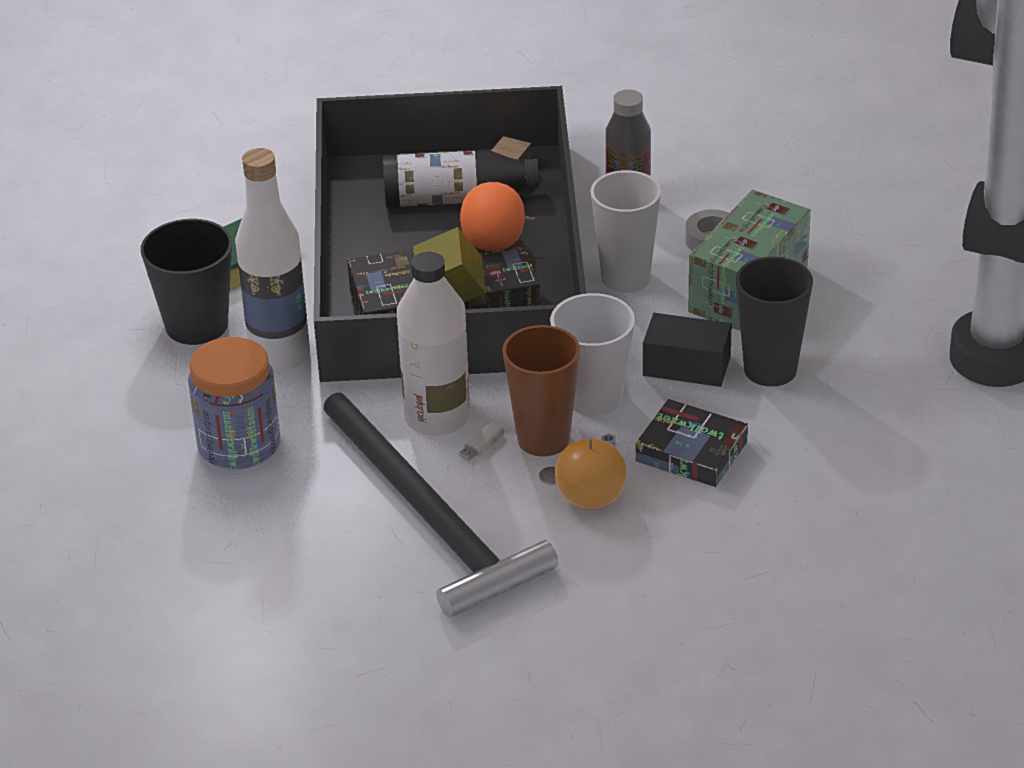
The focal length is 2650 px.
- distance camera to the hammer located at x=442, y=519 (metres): 2.36
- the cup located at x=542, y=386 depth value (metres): 2.39
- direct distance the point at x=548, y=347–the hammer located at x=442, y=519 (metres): 0.20
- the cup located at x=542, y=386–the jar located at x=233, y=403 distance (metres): 0.28
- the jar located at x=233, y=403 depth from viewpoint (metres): 2.40
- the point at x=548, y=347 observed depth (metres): 2.44
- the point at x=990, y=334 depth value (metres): 2.49
